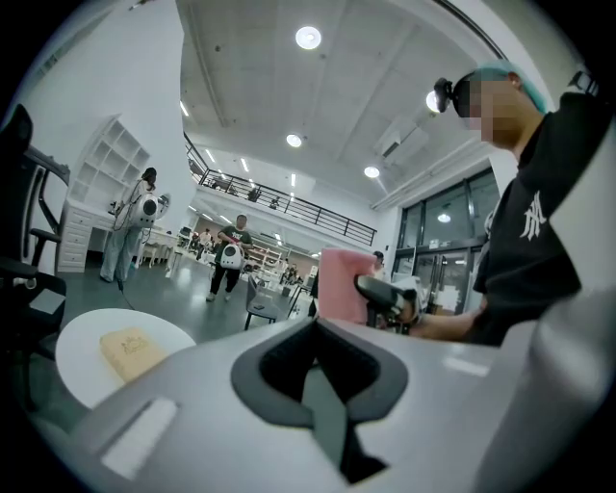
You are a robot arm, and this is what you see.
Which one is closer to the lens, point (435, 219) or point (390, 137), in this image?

point (390, 137)

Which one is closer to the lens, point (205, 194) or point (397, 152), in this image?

point (397, 152)

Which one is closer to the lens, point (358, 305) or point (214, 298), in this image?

point (358, 305)

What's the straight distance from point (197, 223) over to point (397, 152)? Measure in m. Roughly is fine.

9.2

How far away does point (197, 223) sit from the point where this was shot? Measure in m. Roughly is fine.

5.9

